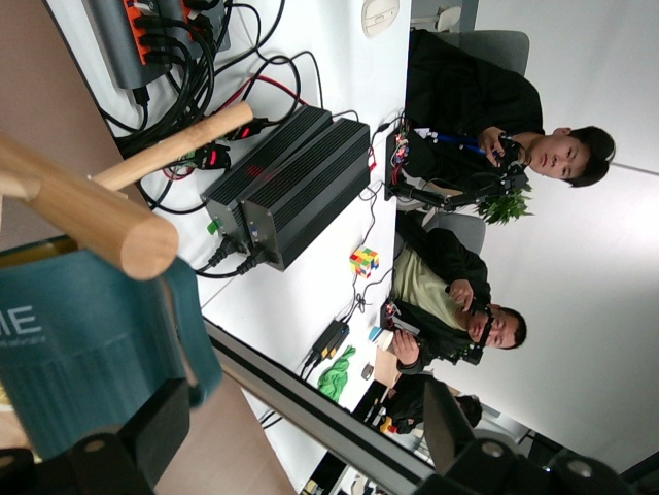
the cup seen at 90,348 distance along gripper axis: 0.7 cm
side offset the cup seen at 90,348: left 9.4 cm
